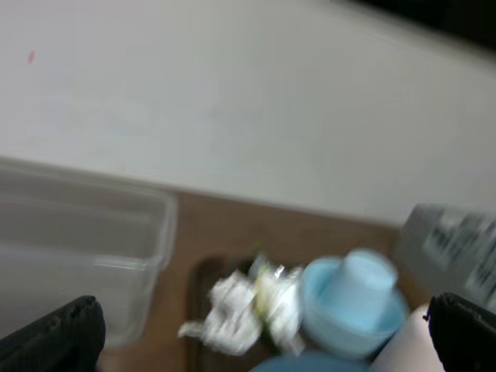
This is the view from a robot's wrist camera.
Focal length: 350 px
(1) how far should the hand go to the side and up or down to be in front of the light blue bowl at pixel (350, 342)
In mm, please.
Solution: right: 87 mm; down: 217 mm
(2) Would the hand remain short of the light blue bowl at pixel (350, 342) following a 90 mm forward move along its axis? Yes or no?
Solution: yes
